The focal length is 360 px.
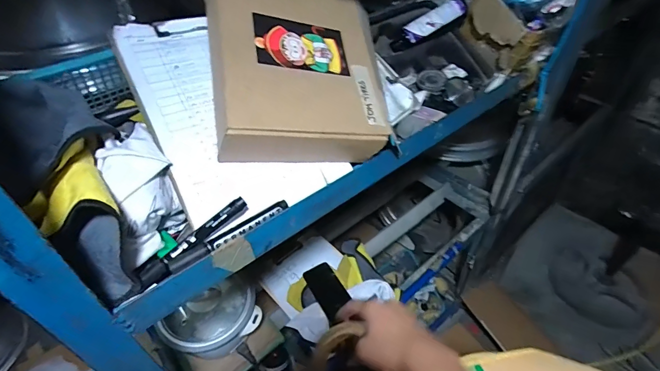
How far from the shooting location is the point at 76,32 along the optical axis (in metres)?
0.741

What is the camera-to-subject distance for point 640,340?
1506mm

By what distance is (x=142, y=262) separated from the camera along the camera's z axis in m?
0.390

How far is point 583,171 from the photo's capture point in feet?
6.643

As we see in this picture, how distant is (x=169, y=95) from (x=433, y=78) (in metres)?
0.484

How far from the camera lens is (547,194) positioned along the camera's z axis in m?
1.950

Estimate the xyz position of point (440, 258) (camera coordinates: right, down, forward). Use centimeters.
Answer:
(33.0, 21.9, 106.6)

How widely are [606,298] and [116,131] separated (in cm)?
214.1

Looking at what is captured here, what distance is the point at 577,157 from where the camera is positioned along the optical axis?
200.7 centimetres

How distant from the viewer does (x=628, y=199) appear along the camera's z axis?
6.252 ft

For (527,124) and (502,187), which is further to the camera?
(502,187)

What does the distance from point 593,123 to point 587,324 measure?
1.009 metres

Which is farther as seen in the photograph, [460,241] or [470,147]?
[470,147]

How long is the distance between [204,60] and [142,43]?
75 millimetres

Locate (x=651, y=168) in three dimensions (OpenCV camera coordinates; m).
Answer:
(1.597, -0.086, 1.776)

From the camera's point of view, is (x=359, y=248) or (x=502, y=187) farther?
(x=502, y=187)

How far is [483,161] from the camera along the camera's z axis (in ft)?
5.185

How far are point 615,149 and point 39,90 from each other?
2.330 m

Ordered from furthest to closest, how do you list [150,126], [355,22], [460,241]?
1. [460,241]
2. [355,22]
3. [150,126]

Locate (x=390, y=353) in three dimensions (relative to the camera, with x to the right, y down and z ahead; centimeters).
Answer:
(6.7, 18.6, 39.5)

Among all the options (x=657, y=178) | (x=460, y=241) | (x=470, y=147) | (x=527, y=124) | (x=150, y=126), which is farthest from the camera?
(x=657, y=178)

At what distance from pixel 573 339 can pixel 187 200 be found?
1.976 m

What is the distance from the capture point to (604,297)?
1728 mm
